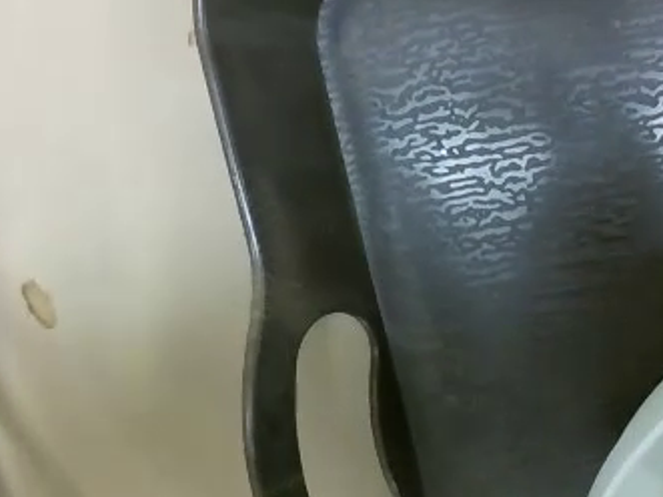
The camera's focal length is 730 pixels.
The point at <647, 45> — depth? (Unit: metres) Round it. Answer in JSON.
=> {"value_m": 0.13}
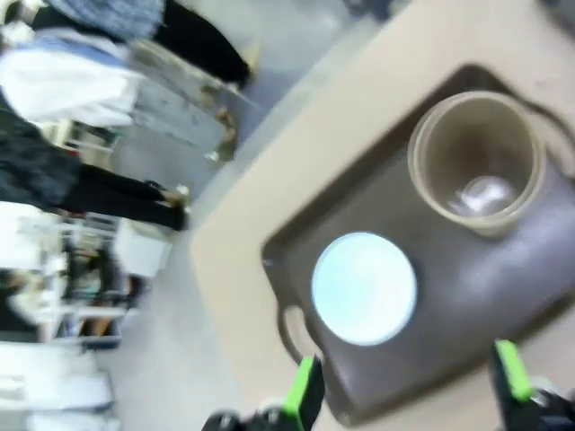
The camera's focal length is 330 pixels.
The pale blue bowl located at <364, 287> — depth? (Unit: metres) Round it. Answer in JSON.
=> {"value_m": 0.35}
